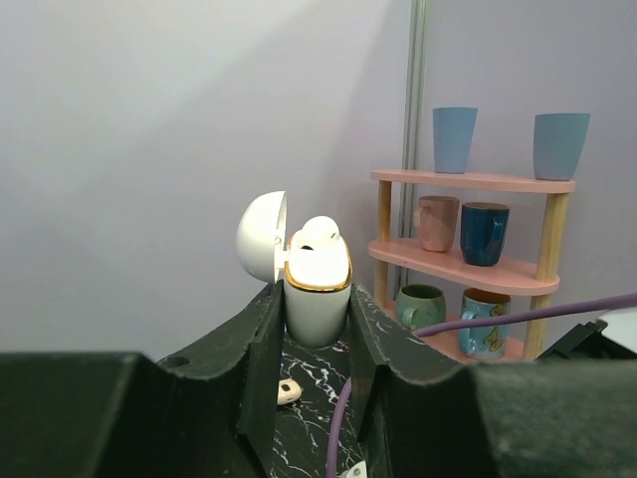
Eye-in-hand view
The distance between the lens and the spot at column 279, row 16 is 28.7 in.
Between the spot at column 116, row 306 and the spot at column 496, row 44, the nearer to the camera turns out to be the spot at column 116, row 306.
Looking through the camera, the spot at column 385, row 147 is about 38.4 in away.
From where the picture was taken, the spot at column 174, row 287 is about 27.9 in away.
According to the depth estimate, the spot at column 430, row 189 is 39.4 in from the camera.
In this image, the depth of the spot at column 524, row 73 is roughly 30.7 in.
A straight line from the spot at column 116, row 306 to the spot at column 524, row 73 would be 35.1 in long.
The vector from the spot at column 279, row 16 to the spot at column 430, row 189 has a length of 21.2 in.
